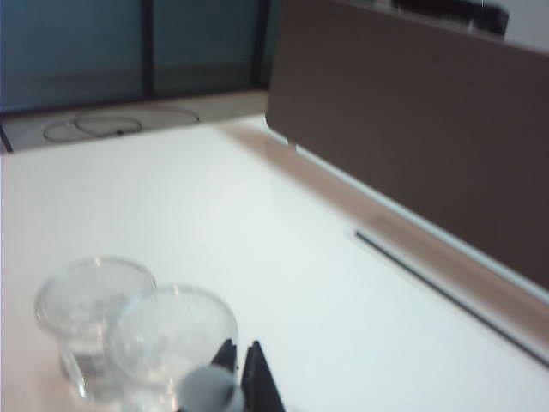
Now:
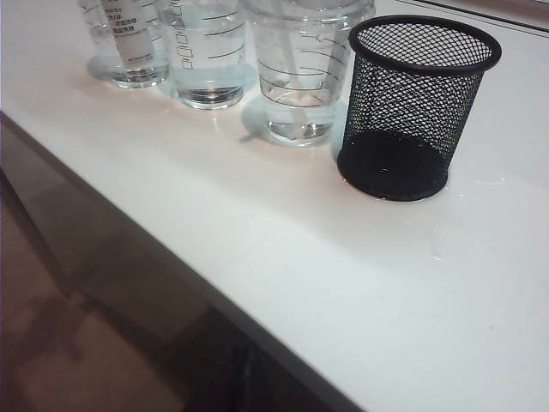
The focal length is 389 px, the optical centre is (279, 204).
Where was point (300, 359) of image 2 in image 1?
out of view
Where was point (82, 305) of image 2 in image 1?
out of view
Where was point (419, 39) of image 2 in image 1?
out of view
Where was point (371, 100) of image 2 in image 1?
out of view
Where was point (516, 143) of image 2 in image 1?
out of view
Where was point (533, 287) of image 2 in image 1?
out of view
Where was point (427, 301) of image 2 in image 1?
out of view
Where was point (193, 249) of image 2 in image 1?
out of view
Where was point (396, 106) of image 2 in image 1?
out of view
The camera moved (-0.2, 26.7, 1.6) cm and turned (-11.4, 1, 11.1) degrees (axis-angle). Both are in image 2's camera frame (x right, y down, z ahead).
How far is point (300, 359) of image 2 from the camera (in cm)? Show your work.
In image 1: out of view, so can't triangulate
Depth by eye ≈ 19.6 cm
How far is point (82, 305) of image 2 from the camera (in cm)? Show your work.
In image 1: out of view, so can't triangulate
Depth by eye ≈ 107.8 cm
